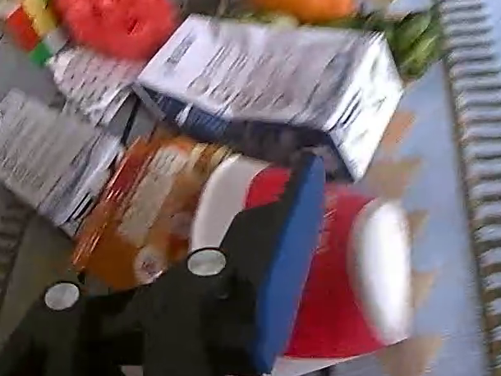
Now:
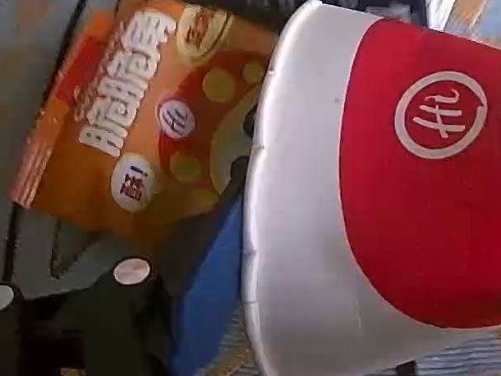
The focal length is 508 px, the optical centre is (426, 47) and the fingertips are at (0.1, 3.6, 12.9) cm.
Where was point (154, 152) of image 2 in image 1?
[164, 246]
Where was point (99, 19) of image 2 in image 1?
[135, 151]
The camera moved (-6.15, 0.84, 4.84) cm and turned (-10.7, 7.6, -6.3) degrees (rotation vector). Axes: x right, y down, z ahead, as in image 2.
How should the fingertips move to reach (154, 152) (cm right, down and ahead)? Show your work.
Match in image 1: (164, 246)
Lens distortion: too large to triangulate
Estimated depth ≈ 11.9 cm
Right of the camera ≈ -7.2 cm
Down from the camera ≈ 2.8 cm
From the fingertips = (right, down, depth) - fingertips = (-7.2, 2.8, 11.9) - (0.1, 3.6, 12.9) = (-7.3, -0.8, -1.0) cm
Between the fingers? no
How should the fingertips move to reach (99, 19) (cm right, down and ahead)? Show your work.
Match in image 1: (135, 151)
Lens distortion: too large to triangulate
Estimated depth ≈ 13.9 cm
Right of the camera ≈ -10.5 cm
Down from the camera ≈ -0.9 cm
From the fingertips = (right, down, depth) - fingertips = (-10.5, -0.9, 13.9) - (0.1, 3.6, 12.9) = (-10.6, -4.5, 1.0) cm
Between the fingers? no
